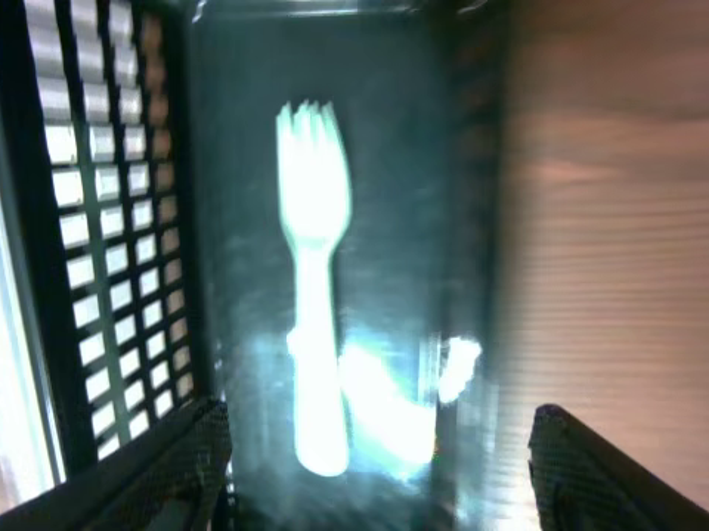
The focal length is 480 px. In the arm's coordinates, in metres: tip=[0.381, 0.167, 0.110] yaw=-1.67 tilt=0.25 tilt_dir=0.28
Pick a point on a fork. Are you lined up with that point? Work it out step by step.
Fork: pixel (310, 149)
Going straight down, the gripper lands at: (403, 292)
Offset right in the image ≈ -0.038 m
Offset up in the image ≈ 0.060 m
Image right, in the arm's axes = (cos(yaw), sin(yaw)) = (cos(-1.67), sin(-1.67)) = (-0.099, -0.995)
Image up, in the arm's axes = (-sin(yaw), cos(yaw)) = (0.995, -0.099)
Move = offset right × image right + offset up × image up = -0.038 × (-0.099, -0.995) + 0.060 × (0.995, -0.099) = (0.063, 0.032) m
Goal = tip + move = (0.381, 0.167) + (0.063, 0.032) = (0.444, 0.199) m
Distance to move = √(0.063² + 0.032²) = 0.071 m
Lined up (within 0.02 m)? 0.071 ≥ 0.02, so no
